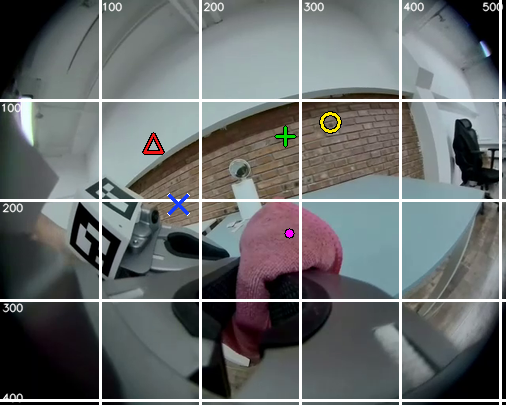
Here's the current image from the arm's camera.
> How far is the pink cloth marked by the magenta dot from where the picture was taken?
8.6 cm
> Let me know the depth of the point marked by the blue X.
106.8 cm
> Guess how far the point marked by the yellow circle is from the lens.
71.2 cm
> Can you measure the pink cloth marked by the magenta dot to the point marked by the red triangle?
132.9 cm
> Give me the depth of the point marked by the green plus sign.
79.6 cm
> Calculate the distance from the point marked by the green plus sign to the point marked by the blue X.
114.2 cm
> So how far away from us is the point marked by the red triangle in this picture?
83.3 cm
